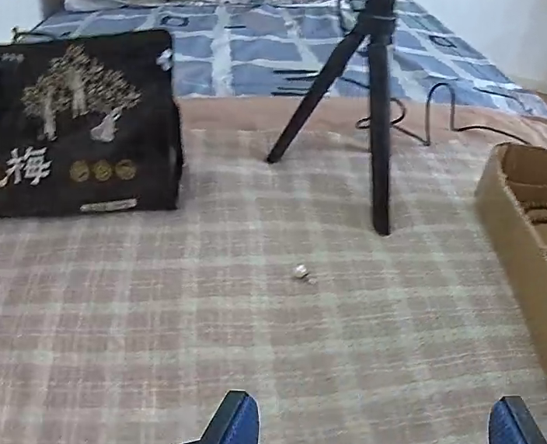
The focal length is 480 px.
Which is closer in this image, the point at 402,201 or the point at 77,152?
the point at 77,152

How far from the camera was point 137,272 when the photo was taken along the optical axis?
331 mm

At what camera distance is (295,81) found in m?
0.669

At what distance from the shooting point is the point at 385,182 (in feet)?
1.263

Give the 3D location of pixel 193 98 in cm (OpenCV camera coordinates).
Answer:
(-10.0, -14.9, 56.2)

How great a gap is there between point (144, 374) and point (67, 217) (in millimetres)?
174

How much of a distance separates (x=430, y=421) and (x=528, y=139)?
458mm

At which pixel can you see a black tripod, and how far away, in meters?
(381, 102), 0.365 meters

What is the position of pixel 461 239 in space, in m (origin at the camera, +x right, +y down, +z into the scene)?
(0.158, 0.013, 0.383)

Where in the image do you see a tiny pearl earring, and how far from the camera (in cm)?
(301, 273), 33.4 cm

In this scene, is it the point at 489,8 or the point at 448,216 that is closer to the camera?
the point at 448,216

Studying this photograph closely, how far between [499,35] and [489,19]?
0.283ft

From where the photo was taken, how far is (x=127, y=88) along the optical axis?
33.5cm

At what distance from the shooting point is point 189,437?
0.235 m

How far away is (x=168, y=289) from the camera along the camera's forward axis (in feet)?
1.046

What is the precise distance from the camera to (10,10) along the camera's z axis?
822mm

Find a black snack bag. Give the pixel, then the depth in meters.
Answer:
(50, 133), 0.346 meters

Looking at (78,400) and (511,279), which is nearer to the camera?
(78,400)

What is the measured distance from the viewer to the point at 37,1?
3.107 ft
